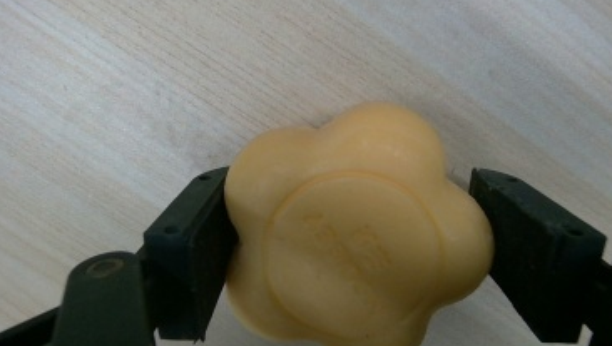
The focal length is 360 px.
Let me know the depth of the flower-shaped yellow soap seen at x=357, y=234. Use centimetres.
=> ~7.1 centimetres.
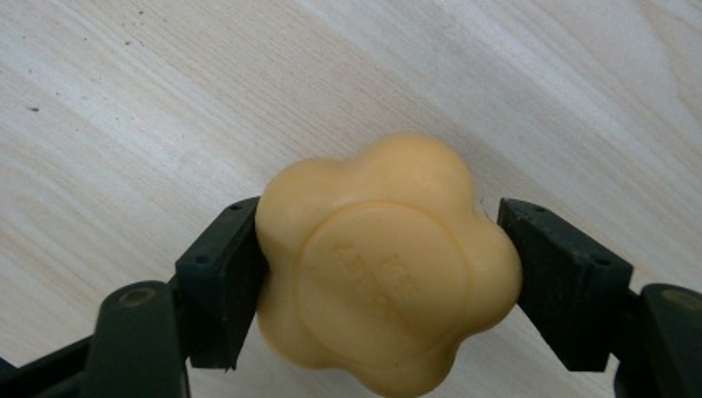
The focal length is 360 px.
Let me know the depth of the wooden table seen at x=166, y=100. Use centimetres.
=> ~13.6 centimetres.
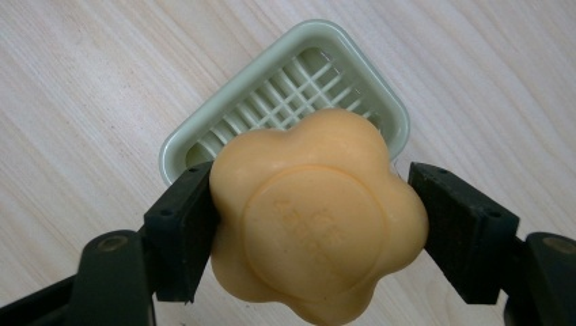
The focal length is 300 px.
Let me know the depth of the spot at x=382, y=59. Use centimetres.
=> ~18.2 centimetres.
